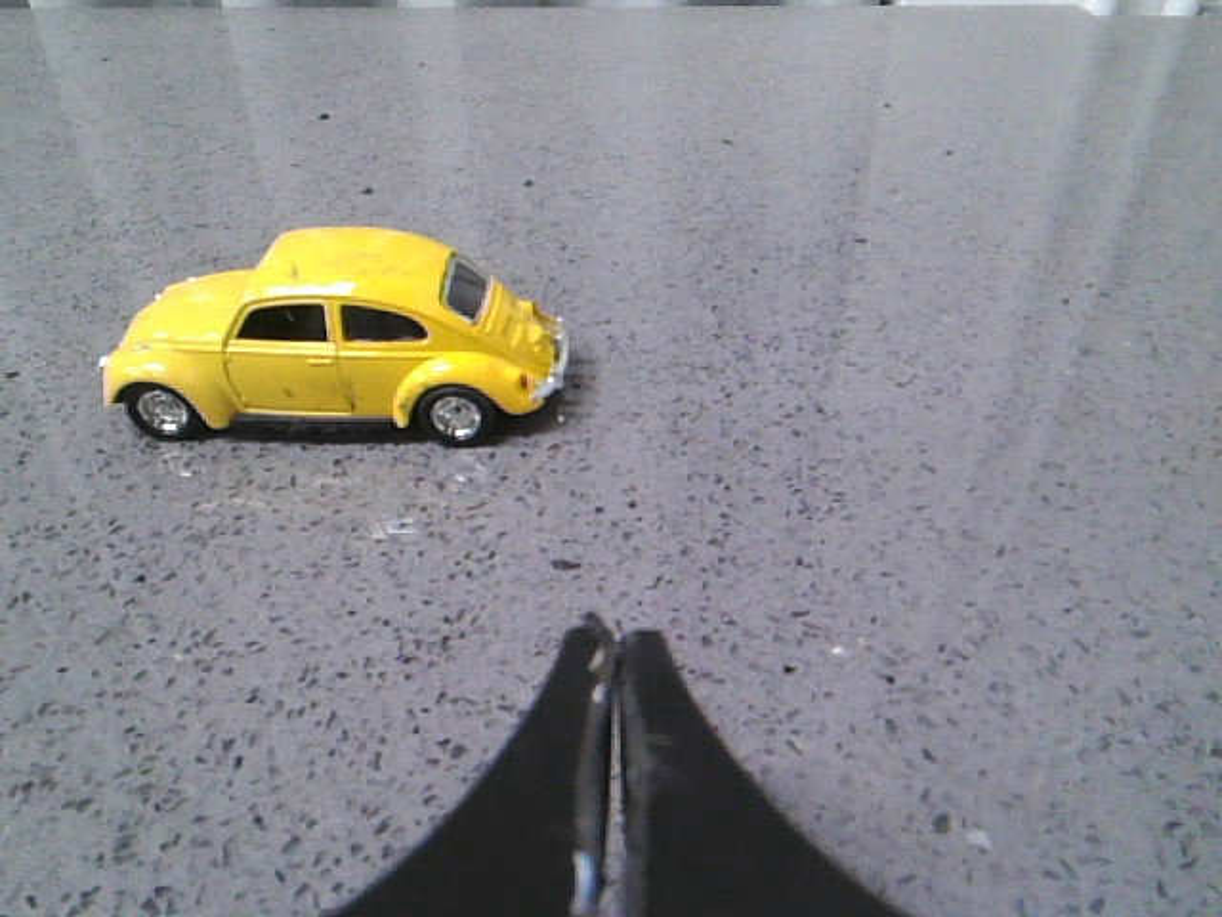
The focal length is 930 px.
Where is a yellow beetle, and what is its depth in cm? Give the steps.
Pixel: (354, 319)
Endpoints: (127, 330), (566, 339)
Apparent size = sqrt((566 - 127)^2 + (339 - 330)^2) = 439 px
True size ≈ 10.7 cm
Distance from the camera = focal length * true size / apparent size = 930 * 10.7 / 439 = 22.7 cm
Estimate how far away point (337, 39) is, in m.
0.53
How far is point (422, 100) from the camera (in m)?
0.44
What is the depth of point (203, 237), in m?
0.32
